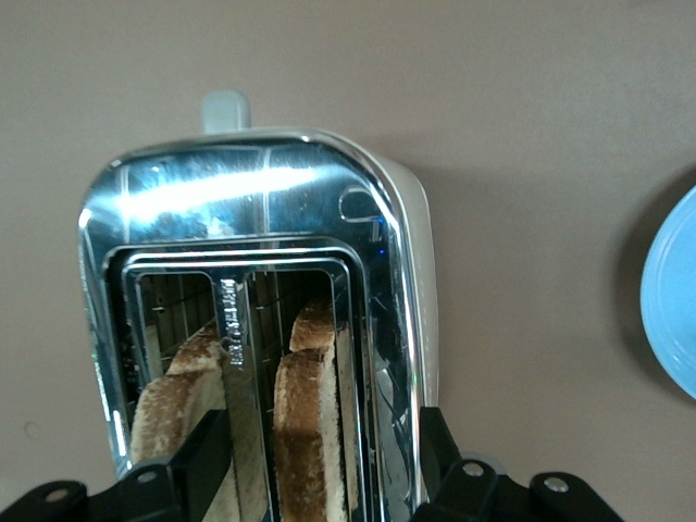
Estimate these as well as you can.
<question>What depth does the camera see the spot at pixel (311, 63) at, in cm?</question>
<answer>approx. 32.9 centimetres</answer>
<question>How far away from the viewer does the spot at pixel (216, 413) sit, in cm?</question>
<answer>approx. 15.0 centimetres</answer>
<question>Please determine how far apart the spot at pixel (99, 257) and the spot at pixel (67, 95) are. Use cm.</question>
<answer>approx. 28.4 centimetres</answer>
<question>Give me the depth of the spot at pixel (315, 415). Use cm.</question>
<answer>approx. 14.5 centimetres</answer>
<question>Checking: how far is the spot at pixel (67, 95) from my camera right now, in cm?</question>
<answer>approx. 37.9 centimetres</answer>
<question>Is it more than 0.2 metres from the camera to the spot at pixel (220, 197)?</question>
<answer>no</answer>
